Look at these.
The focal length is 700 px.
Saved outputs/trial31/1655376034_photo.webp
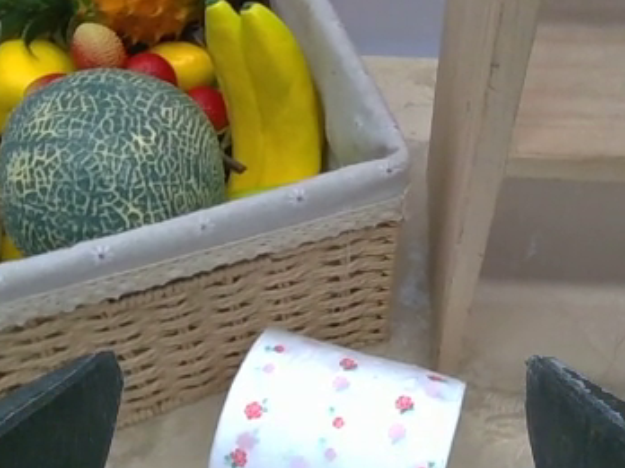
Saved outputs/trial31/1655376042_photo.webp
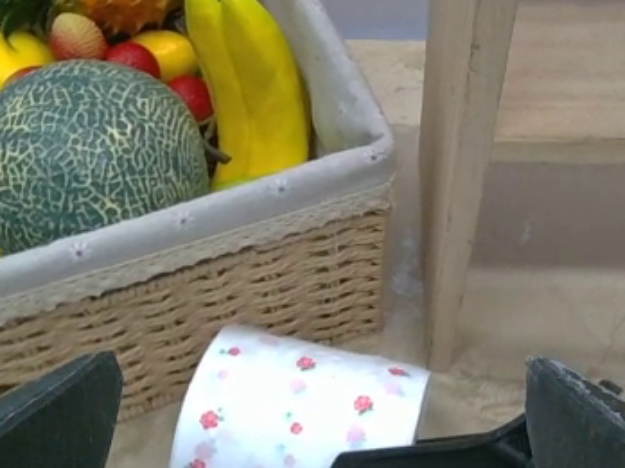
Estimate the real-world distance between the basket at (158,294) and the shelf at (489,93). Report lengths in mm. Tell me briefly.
Roughly 200 mm.

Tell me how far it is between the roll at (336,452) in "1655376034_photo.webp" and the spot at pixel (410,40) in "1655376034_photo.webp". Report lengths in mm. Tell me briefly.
470 mm or so.

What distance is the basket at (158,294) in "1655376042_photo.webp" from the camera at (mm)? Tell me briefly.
I'd say 372 mm.

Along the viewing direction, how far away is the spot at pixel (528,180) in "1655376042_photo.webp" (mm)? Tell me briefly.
Roughly 557 mm from the viewpoint.

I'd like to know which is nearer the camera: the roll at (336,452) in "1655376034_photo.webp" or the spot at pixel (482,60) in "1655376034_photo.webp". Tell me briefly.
That would be the spot at pixel (482,60) in "1655376034_photo.webp".

